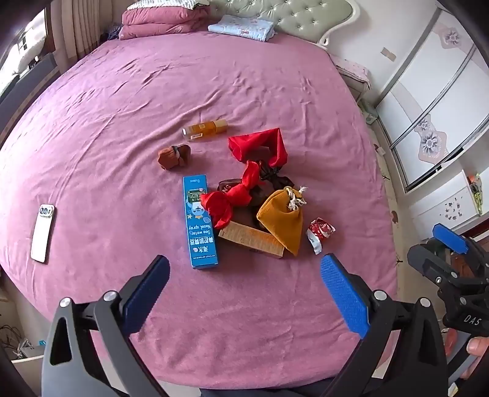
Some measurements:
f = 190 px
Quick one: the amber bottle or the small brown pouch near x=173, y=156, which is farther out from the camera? the amber bottle
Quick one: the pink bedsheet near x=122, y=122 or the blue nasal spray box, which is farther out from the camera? the pink bedsheet
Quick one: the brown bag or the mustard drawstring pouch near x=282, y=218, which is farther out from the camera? the brown bag
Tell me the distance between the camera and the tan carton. 34.1cm
